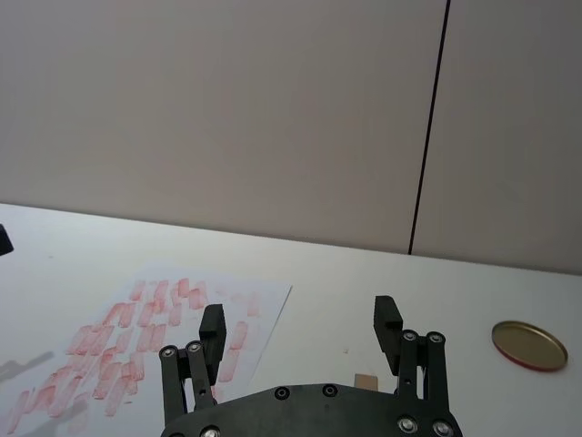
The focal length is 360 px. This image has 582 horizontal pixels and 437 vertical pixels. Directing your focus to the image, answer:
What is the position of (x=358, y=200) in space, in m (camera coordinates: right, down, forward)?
(0.093, -0.025, 0.500)

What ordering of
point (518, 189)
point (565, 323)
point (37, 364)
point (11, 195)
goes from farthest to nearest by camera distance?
point (11, 195), point (518, 189), point (565, 323), point (37, 364)

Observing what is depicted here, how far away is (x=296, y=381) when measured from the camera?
333 millimetres

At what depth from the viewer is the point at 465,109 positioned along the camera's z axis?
0.417 metres

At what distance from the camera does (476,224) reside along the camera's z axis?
1.545ft

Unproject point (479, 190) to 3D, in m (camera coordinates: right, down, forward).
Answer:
(0.238, -0.036, 0.452)

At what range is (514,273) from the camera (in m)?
0.463

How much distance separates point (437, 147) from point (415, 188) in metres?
0.059

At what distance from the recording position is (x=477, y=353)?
0.357 m

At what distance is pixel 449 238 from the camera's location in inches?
19.22

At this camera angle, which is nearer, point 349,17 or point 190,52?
point 349,17

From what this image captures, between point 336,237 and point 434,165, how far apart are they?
0.556 feet

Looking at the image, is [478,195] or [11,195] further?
[11,195]

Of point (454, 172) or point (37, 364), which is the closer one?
point (37, 364)

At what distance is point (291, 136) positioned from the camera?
1.596ft

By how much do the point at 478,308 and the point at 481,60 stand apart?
0.916ft

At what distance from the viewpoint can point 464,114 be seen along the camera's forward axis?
16.54 inches

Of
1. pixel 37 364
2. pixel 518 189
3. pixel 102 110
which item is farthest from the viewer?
pixel 102 110

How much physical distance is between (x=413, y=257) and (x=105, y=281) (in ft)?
1.352

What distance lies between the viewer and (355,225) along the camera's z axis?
20.37 inches

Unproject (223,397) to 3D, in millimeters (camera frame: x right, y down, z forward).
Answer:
(-62, 160, 319)

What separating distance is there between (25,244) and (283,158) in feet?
1.333

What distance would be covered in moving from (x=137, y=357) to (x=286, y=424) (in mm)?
314
